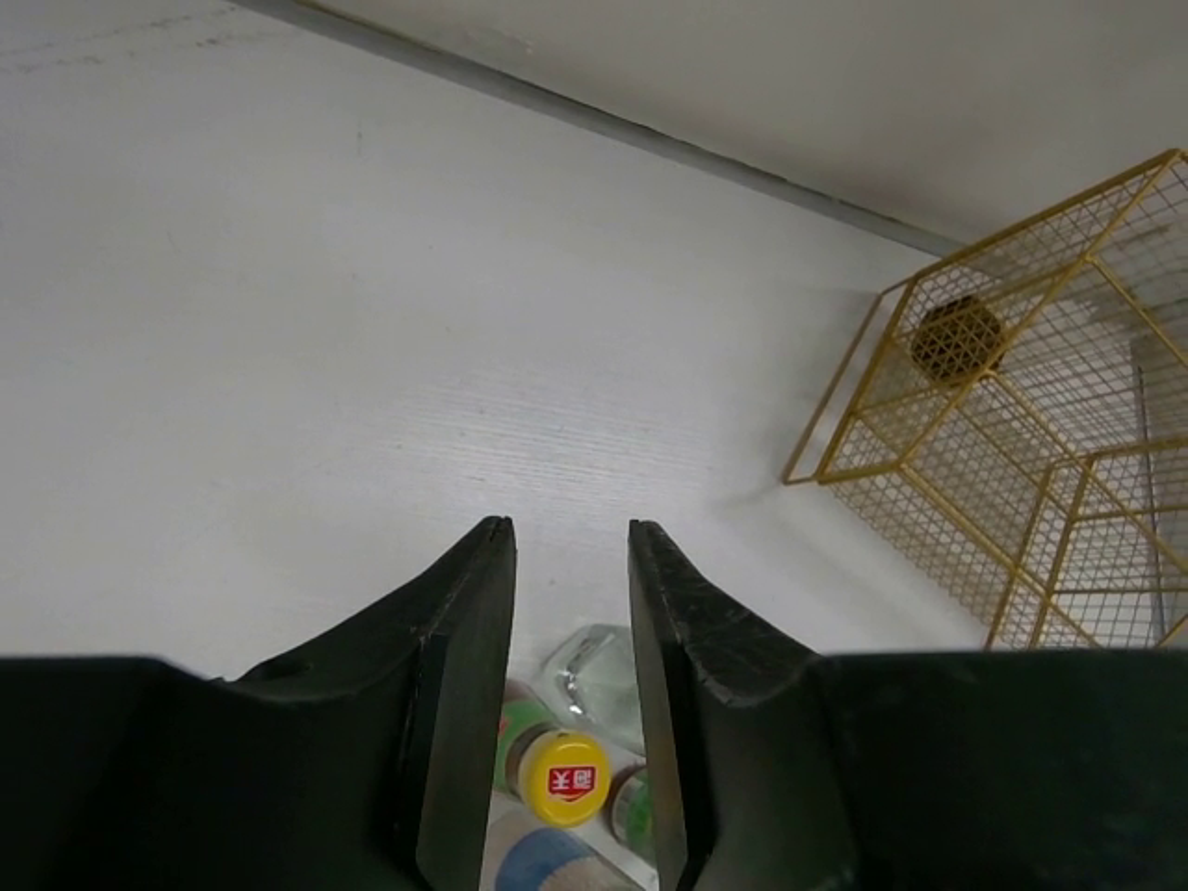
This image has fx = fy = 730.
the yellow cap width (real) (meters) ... 0.033
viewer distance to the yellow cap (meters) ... 0.261
